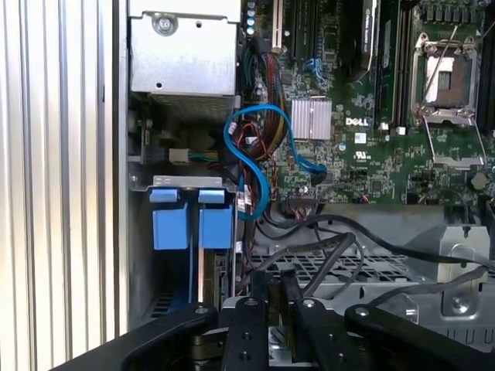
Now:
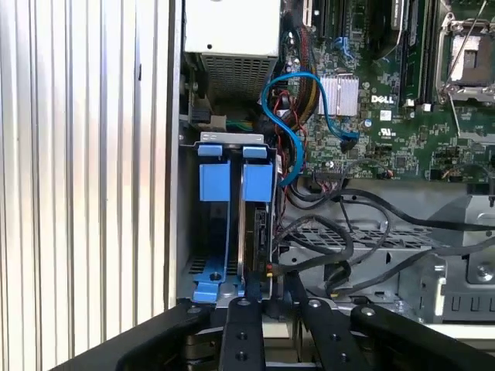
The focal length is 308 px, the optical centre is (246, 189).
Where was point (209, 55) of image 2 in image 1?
[160, 94]
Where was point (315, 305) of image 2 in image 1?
on the gripper
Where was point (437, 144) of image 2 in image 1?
[413, 167]
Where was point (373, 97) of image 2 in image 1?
[348, 119]
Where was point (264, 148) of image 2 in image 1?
[222, 192]
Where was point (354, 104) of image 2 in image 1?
[328, 128]
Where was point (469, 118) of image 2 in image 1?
[445, 140]
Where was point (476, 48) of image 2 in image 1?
[450, 69]
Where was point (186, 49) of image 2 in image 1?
[132, 89]
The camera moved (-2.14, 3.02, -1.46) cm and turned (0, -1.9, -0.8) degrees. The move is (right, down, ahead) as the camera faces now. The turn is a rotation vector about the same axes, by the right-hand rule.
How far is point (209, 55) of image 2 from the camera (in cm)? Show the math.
Match in image 1: (160, 94)
Lens distortion: small
Without the rotation = (160, 94) rotated by (0, 1.9, 0.8) degrees = (172, 94)
Parallax in y = 94 - 55 = 39 px
Pixels from centre = 94 - 189 = -95 px
Depth = (focal length * move down - pixels from centre * move ahead) / parallax = (308 * 3.02 - (-95) * (-1.46)) / 39 = (930.16 - 138.7) / 39 = 791.46 / 39 = 20.3 cm
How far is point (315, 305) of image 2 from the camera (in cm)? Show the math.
Match in image 1: it moves with the camera, so can't triangulate
Estimated depth ~ 10.5 cm
